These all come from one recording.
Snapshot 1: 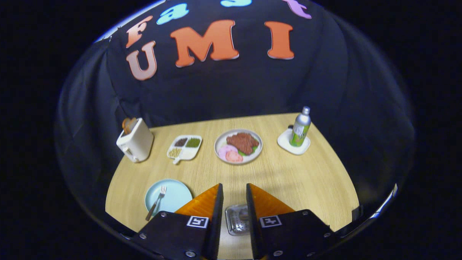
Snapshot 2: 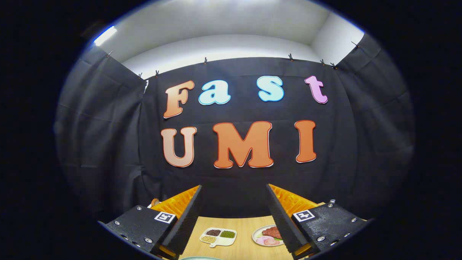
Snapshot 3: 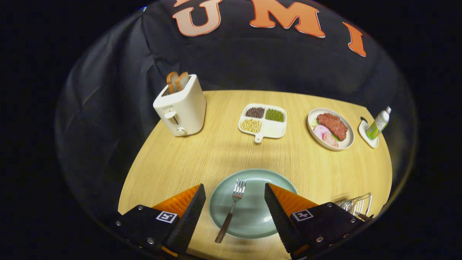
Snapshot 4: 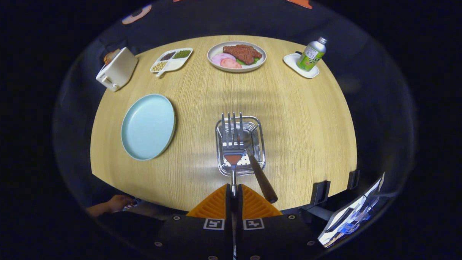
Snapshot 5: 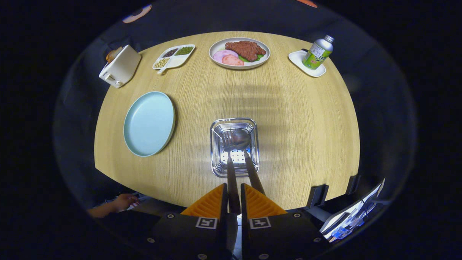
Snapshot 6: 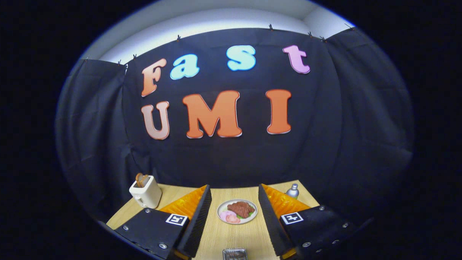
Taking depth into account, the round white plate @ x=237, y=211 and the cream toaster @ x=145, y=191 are 476 millimeters apart.
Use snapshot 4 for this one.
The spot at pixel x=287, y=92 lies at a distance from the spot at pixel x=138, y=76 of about 575 millimeters.
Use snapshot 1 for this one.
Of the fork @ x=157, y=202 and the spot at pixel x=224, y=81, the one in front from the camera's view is the fork @ x=157, y=202.
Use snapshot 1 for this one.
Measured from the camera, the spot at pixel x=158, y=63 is 531 millimeters away.
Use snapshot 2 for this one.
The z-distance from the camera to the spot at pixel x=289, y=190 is 615 millimeters.
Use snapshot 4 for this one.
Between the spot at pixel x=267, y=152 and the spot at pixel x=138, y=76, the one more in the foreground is the spot at pixel x=267, y=152.
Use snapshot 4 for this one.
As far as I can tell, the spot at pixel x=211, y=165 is 283 millimeters from the camera.
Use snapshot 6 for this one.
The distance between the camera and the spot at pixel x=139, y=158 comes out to 846 millimeters.
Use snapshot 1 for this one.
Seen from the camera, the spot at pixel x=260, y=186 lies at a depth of 361 millimeters.
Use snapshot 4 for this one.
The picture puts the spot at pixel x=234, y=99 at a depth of 324 millimeters.
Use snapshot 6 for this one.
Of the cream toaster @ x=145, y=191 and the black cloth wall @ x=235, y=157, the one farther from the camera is the black cloth wall.
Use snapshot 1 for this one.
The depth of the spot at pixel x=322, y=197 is 266 millimeters.
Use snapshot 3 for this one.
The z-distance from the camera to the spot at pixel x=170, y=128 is 379 millimeters.
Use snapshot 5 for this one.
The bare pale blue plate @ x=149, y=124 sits 314 millimeters from the camera.
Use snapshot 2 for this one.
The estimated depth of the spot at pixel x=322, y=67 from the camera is 707 millimeters.
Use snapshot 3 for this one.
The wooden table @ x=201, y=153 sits 366 millimeters from the camera.
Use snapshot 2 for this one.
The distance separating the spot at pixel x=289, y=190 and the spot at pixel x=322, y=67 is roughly 1134 millimeters.
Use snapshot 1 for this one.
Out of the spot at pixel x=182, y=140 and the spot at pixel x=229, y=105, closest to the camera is the spot at pixel x=182, y=140.
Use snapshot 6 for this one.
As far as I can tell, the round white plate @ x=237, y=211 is 463 millimeters from the camera.
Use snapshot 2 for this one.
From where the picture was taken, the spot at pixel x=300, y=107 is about 688 millimeters away.
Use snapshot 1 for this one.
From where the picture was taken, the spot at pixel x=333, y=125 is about 718 millimeters away.
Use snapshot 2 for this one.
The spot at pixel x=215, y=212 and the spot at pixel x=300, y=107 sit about 959 millimeters from each other.
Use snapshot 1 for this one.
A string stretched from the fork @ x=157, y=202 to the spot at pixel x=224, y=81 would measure 704 millimeters.
